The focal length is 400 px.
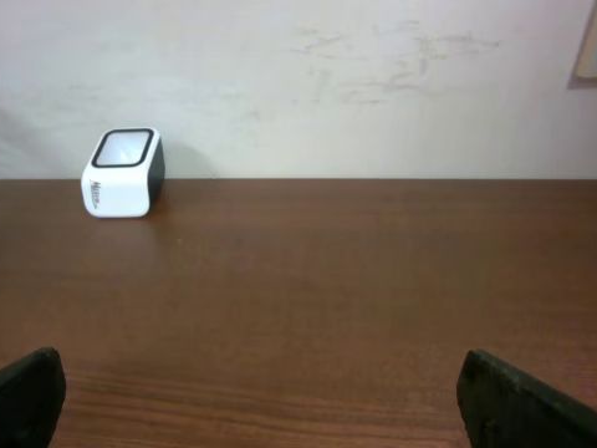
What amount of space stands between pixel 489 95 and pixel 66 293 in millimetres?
583

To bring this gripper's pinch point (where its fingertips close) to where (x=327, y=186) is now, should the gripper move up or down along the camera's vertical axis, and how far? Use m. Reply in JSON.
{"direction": "up", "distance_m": 0.091}

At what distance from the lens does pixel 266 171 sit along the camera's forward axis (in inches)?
25.11

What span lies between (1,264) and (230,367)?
318 mm

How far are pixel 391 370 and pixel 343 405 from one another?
0.049 metres

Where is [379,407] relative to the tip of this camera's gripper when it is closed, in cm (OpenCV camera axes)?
(6.5, 9.1, 18.8)

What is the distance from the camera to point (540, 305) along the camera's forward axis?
376 millimetres

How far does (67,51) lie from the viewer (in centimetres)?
55.1

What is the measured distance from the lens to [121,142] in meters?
0.546

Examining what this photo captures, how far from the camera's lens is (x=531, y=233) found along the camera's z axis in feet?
1.603

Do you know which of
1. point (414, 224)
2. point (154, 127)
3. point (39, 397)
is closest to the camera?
point (39, 397)

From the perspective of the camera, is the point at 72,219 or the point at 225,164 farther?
the point at 225,164

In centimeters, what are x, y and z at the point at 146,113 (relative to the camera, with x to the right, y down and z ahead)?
(-23.3, -16.9, 59.5)

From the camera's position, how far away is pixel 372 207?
1.796 ft

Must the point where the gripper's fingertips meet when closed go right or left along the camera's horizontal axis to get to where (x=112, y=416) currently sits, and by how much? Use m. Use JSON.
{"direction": "left", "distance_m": 0.119}

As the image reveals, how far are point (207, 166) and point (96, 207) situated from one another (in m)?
0.188

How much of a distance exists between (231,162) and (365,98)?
8.64 inches

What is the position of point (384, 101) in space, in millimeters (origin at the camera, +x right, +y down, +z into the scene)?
(120, -173, 582)

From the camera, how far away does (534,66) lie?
1.828 ft

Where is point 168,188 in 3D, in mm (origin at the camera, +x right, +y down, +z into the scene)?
(-202, -55, 607)

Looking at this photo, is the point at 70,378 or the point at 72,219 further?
the point at 72,219

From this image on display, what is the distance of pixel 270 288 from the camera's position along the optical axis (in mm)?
395

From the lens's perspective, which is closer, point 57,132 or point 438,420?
point 438,420

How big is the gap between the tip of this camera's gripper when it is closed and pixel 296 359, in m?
0.235

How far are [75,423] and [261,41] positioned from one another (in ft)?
1.607

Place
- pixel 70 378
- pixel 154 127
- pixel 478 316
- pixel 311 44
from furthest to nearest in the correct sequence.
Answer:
pixel 154 127 > pixel 311 44 > pixel 478 316 > pixel 70 378

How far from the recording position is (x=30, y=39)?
542 mm
